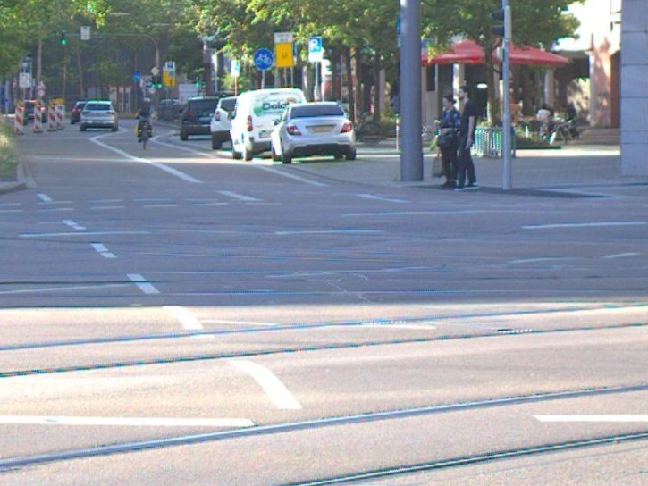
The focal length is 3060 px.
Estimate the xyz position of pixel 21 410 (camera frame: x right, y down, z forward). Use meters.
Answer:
(-1.49, 0.82, 15.10)

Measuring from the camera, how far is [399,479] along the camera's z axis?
12.8m

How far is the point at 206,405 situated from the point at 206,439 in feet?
4.13

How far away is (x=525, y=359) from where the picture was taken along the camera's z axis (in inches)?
708

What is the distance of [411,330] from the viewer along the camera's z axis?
20797 millimetres

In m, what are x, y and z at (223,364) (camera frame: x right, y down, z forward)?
(-0.60, 0.73, 18.39)

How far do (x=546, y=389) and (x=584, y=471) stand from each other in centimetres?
341

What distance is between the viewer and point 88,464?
13107 mm

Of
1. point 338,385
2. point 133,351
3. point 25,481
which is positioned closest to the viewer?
point 25,481

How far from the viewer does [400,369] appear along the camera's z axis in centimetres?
1735

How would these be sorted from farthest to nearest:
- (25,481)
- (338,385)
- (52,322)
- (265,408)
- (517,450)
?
1. (52,322)
2. (338,385)
3. (265,408)
4. (517,450)
5. (25,481)

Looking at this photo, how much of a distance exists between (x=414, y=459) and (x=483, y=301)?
1071cm

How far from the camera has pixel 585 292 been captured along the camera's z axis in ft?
82.8

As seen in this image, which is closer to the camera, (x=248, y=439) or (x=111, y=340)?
(x=248, y=439)

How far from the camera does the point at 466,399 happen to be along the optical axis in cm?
1601

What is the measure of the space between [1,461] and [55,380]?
404 centimetres

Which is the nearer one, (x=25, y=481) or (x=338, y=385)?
(x=25, y=481)

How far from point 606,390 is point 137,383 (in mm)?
2547

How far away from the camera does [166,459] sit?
13.6 metres

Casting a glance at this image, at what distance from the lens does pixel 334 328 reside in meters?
21.4

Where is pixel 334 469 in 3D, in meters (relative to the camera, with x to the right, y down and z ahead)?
(0.04, 0.96, 13.09)

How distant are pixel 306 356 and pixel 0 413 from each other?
439 centimetres

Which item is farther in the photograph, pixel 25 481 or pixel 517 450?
pixel 517 450
